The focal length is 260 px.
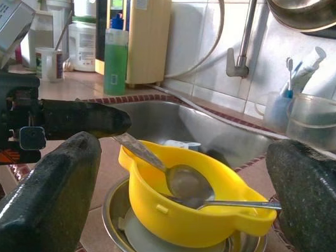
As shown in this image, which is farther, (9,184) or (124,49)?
(124,49)

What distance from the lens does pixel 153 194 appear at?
0.609 feet

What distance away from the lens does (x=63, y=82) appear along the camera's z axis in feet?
2.553

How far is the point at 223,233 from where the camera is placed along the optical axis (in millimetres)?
192

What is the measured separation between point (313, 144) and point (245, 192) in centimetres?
32.4

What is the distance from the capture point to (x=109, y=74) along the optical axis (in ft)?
2.255

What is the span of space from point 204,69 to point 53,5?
2.379ft

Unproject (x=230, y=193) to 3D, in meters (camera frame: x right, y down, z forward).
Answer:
(0.059, 0.063, 0.242)

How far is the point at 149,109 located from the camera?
0.750 meters

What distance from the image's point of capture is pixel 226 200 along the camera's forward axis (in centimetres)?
24.1

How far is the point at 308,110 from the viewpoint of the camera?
47.6 centimetres

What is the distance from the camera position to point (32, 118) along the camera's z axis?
0.524 ft

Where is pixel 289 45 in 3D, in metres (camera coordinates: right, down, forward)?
(0.278, -0.184, 0.594)

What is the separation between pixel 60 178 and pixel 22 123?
0.371ft

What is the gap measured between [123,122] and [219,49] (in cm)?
58.7

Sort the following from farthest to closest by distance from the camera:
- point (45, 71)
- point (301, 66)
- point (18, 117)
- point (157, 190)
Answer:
point (45, 71) > point (301, 66) > point (157, 190) > point (18, 117)

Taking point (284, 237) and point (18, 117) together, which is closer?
point (18, 117)
